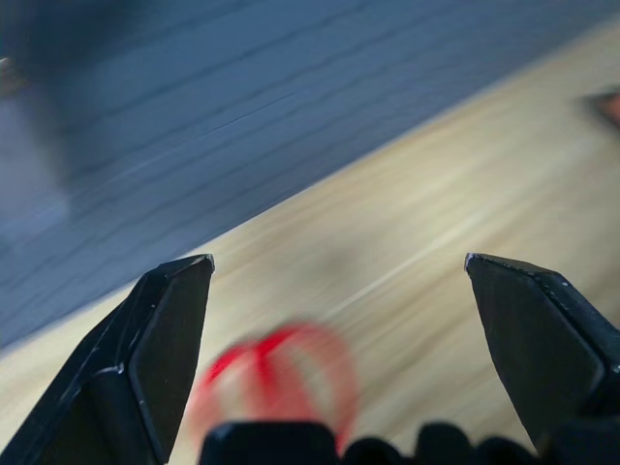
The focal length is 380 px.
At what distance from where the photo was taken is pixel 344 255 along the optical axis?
277 mm

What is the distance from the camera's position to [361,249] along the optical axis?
0.915 feet

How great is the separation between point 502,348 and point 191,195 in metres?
0.19

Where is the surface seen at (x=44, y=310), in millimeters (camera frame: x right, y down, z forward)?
(-165, 48, 234)

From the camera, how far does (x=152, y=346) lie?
6.7cm

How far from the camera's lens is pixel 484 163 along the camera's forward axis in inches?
12.33

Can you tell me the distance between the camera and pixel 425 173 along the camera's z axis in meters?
0.31

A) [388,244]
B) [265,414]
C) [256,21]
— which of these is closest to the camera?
[256,21]

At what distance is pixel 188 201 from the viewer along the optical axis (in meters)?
0.23

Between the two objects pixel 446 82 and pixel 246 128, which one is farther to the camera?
pixel 446 82

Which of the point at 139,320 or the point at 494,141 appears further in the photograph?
the point at 494,141

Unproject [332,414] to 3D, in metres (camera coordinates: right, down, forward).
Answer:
(0.014, 0.108, 0.227)

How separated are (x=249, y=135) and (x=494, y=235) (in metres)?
0.19

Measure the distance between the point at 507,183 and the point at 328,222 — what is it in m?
0.15

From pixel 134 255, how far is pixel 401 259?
0.18m

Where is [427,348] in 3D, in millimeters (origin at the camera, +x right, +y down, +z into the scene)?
(76, 74, 243)

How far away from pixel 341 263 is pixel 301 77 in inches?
5.02

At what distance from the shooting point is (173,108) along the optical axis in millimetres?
206

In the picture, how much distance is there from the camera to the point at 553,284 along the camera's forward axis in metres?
0.07

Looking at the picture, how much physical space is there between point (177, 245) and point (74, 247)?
0.216ft

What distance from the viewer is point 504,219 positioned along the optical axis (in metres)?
0.29

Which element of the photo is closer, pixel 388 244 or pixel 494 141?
pixel 388 244

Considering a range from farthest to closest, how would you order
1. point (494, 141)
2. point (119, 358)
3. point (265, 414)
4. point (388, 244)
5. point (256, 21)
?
point (494, 141) → point (388, 244) → point (265, 414) → point (256, 21) → point (119, 358)
